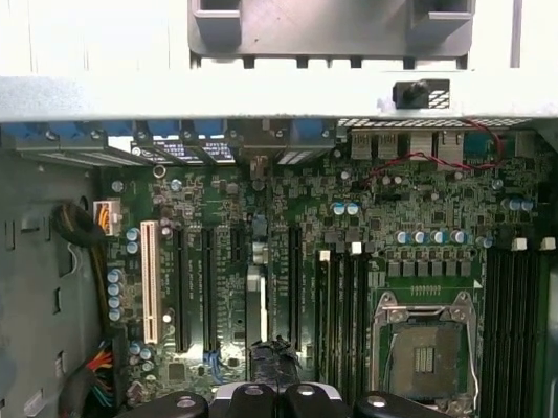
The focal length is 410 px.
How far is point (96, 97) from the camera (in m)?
0.141
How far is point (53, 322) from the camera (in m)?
0.236
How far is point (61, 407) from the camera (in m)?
0.236
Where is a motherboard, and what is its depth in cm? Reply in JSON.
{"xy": [347, 257], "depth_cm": 29.3}
